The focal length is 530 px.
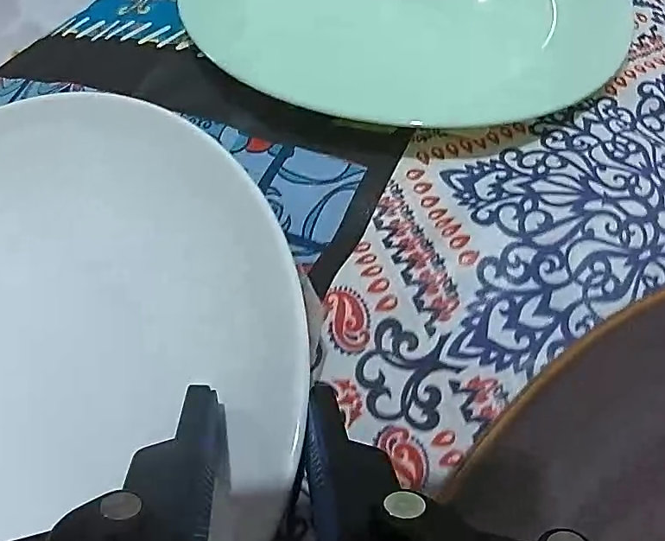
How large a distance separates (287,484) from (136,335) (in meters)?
0.059

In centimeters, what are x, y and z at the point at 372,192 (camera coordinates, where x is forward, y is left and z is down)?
(15.3, -1.2, -2.2)

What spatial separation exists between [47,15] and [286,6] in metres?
0.379

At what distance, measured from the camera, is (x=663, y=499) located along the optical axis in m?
0.093

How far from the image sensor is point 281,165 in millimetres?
160

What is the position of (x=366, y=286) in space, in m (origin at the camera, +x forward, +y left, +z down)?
(0.139, -0.009, 0.004)

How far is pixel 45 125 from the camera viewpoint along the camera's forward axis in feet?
0.507

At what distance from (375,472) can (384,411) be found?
3.5cm

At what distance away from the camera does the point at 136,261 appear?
14.0 cm

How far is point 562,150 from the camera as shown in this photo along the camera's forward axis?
0.148m

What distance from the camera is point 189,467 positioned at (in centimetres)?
8.8

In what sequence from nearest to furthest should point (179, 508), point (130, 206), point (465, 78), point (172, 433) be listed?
point (179, 508) → point (172, 433) → point (130, 206) → point (465, 78)

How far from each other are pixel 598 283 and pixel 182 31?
0.174 meters

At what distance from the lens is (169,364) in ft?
0.420

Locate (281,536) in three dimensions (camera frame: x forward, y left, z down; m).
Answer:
(0.112, 0.010, 0.061)

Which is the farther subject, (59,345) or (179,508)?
(59,345)

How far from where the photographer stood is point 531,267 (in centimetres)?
13.1

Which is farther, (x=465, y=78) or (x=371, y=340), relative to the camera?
(x=465, y=78)

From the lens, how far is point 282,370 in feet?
0.378

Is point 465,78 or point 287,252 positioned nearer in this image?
point 287,252

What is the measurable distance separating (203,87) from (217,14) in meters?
0.032

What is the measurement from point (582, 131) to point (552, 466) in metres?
0.104

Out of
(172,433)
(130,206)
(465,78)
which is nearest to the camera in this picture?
(172,433)
